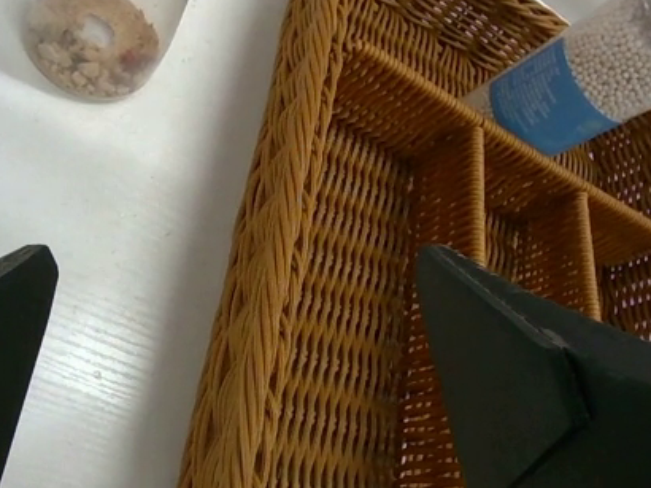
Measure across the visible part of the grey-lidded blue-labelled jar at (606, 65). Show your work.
True size ≈ 5.6 cm
Opposite edges: (581, 19), (634, 115)
Size in the image = √((634 - 581)² + (115 - 19)²) = 110 px
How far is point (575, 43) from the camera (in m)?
0.317
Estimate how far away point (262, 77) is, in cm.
34.6
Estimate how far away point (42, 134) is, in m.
0.269
